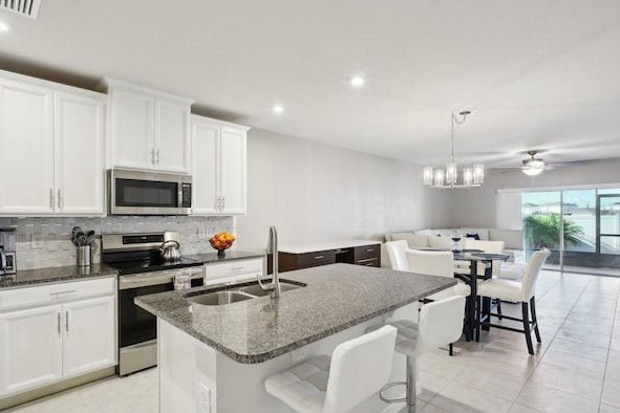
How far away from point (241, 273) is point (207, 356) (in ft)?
7.20

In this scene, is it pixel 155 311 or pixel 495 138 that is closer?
pixel 155 311

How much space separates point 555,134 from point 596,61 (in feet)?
8.65

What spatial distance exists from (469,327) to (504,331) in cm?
68

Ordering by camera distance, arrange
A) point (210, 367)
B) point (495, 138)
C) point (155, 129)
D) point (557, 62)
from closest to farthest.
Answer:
point (210, 367) → point (557, 62) → point (155, 129) → point (495, 138)

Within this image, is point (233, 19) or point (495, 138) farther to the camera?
point (495, 138)

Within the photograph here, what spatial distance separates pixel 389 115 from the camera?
13.2 ft

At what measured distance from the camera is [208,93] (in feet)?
10.8

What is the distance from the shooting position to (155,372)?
2843mm

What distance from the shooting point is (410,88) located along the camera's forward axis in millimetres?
3155

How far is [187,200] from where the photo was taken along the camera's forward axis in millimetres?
3398

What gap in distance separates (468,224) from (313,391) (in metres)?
8.66

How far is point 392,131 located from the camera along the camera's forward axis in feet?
15.7

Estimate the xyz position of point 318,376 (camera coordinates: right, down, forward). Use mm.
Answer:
(37, 762, 1510)

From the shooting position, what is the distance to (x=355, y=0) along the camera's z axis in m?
1.87

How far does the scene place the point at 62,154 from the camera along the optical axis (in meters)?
2.73

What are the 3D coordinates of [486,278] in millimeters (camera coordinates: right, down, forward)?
(2072, 847, 4004)

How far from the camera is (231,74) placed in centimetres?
286

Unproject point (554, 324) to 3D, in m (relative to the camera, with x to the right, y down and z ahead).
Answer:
(2.94, 1.42, 4.08)

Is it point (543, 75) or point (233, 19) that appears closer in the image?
point (233, 19)

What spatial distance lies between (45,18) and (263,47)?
1286 mm

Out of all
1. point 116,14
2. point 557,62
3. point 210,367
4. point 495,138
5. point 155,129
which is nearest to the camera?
point 210,367

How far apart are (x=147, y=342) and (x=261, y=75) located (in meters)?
2.45
